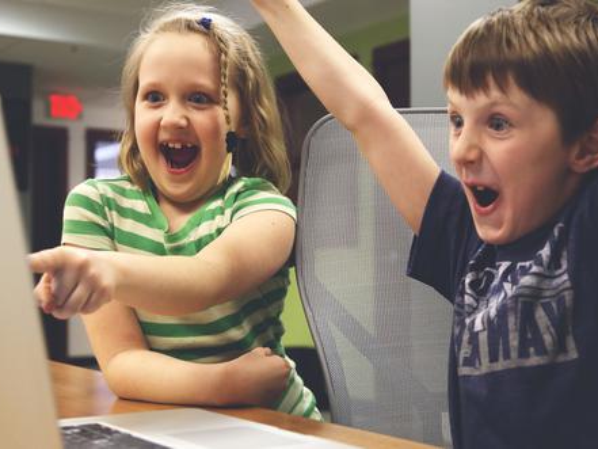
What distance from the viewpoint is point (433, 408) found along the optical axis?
1191 millimetres

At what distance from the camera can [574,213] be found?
0.81 m

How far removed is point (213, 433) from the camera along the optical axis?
826 millimetres

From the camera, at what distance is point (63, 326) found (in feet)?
27.2

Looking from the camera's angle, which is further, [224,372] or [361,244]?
[361,244]

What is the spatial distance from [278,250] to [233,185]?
14cm

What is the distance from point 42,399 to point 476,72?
0.53 meters

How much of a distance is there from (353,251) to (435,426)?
0.87 feet

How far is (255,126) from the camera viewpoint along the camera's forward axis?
1276 millimetres

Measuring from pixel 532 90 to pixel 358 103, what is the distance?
0.84 ft

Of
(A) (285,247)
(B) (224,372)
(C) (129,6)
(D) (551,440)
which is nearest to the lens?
(D) (551,440)

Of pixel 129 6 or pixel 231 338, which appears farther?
pixel 129 6

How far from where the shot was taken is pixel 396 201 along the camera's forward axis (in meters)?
1.04

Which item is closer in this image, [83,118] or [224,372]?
[224,372]

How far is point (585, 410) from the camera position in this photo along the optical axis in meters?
0.78

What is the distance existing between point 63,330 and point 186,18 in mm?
7512

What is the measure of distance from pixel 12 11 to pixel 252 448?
5.69 m

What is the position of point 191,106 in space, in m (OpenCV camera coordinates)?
(-0.14, -0.16, 1.17)

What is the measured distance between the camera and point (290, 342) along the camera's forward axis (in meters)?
6.50

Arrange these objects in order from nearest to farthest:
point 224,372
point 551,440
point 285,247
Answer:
point 551,440
point 224,372
point 285,247

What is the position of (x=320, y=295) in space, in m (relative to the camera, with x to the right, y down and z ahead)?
(0.03, 0.10, 1.20)

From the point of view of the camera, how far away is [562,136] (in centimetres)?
82

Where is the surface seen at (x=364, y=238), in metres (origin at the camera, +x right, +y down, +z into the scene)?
(0.09, 0.02, 1.19)
